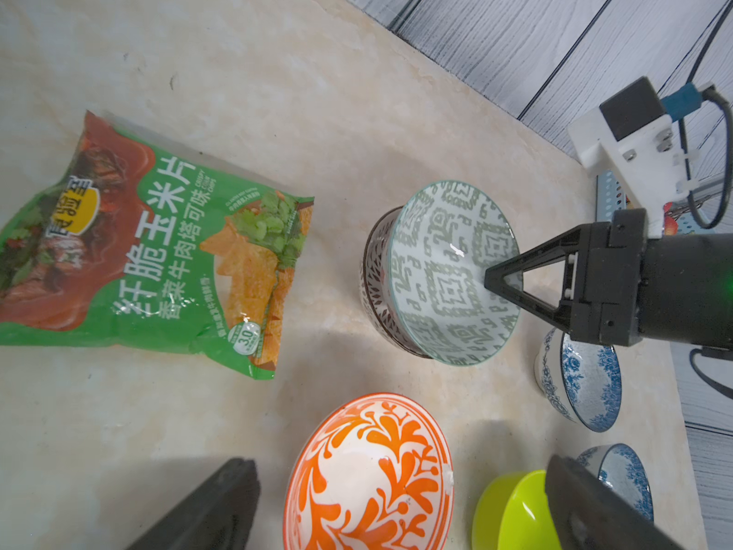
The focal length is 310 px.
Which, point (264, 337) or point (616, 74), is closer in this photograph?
point (264, 337)

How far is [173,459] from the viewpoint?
18.7cm

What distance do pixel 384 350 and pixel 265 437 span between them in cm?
10.8

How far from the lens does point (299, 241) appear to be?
0.757 feet

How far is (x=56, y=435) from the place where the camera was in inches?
6.67

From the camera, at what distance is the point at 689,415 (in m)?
0.527

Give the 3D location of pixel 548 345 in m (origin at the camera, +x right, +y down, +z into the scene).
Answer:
(0.193, 0.071, 0.312)

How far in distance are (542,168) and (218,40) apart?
0.442m

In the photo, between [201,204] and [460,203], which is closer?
[201,204]

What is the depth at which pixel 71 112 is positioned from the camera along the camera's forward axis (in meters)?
0.207

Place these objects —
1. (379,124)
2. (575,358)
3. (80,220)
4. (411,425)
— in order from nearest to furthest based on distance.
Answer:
(80,220)
(411,425)
(379,124)
(575,358)

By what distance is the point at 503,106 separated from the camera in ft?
1.525

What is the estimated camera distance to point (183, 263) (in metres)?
0.180

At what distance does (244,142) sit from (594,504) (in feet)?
0.917

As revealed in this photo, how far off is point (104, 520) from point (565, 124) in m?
0.660

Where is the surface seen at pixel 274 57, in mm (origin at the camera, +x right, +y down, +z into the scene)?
(-80, -178, 286)

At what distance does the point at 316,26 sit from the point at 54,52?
0.676 ft

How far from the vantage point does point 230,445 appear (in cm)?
20.1

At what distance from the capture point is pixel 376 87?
0.338 m

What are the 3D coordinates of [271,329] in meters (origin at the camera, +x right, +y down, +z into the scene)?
(-0.060, 0.033, 0.203)

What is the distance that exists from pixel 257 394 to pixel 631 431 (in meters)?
0.518

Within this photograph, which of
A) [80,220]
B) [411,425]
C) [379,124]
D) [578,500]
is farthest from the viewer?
[379,124]
